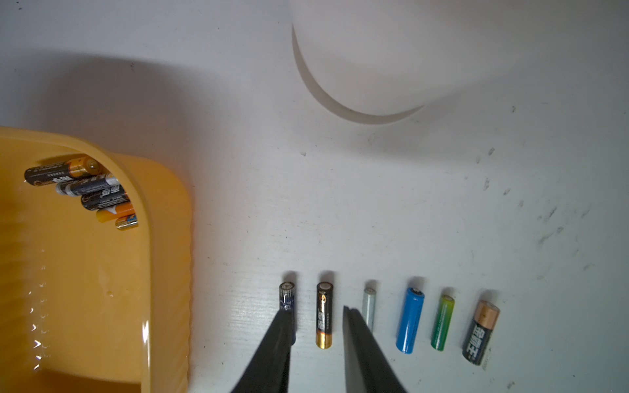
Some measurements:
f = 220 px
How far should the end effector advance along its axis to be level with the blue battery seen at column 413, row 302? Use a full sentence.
Along where the gripper points, the separation between its tips and the blue battery seen at column 413, row 302 is 6.2 centimeters.
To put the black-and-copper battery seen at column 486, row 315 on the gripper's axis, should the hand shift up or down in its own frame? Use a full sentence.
In the tool frame, the vertical direction toward the black-and-copper battery seen at column 486, row 315 is down.
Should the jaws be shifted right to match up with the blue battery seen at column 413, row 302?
yep
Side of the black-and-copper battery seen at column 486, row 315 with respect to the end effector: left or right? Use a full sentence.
The lateral correction needed for the black-and-copper battery seen at column 486, row 315 is to the right.
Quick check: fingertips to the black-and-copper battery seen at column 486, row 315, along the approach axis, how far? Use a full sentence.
The forward offset of the black-and-copper battery seen at column 486, row 315 from the gripper's fingertips along the gripper's pointing direction is 6.0 centimeters.
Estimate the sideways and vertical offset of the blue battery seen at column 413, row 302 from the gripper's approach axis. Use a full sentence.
To center the blue battery seen at column 413, row 302 on the tool axis, the gripper moves 8.0 centimeters right and 6.5 centimeters down.
